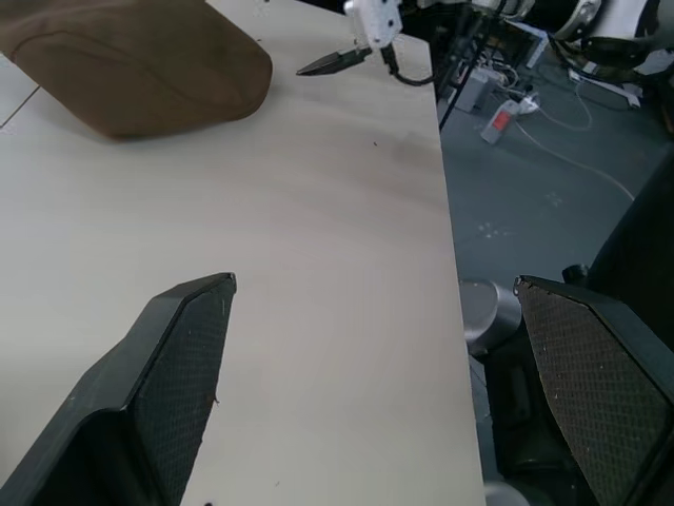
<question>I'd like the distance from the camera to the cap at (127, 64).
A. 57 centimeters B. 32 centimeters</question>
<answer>B</answer>
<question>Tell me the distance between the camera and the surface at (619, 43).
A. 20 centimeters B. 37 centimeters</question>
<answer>B</answer>
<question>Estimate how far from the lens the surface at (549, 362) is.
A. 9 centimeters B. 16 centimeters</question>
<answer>A</answer>
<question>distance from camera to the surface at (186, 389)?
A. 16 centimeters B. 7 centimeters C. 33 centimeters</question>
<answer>B</answer>
